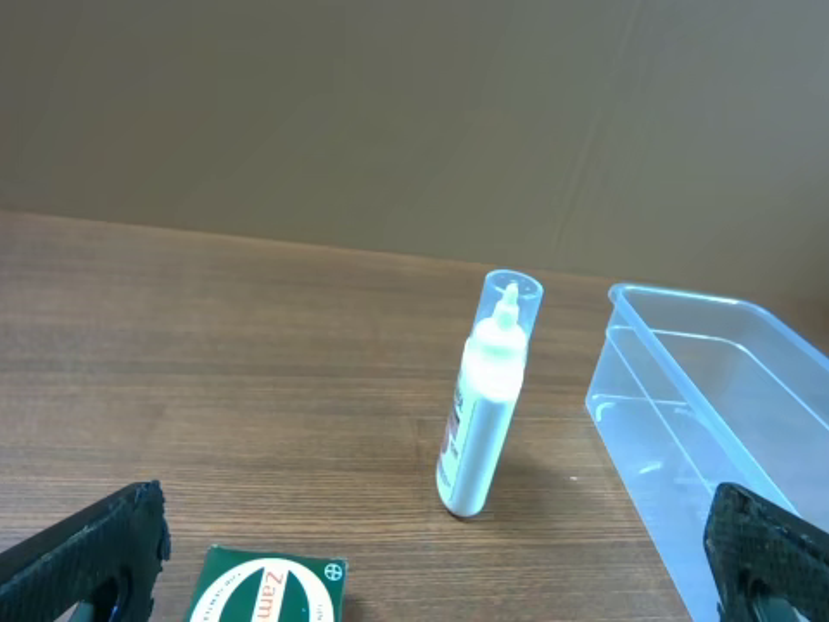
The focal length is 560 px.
If this photo were printed on clear film and viewed from the back, would the white bottle seen at (494, 355) be on the right or left of the green pack?
left
With a barrier placed midway between the green pack and the white bottle seen at (494, 355), which side of it in the image, left or right, would the arm reach to grab the green pack?
left
If the robot must leave behind whichever item appears nearer the bottom of the photo, which of the white bottle seen at (494, 355) or the green pack does it take?
the white bottle
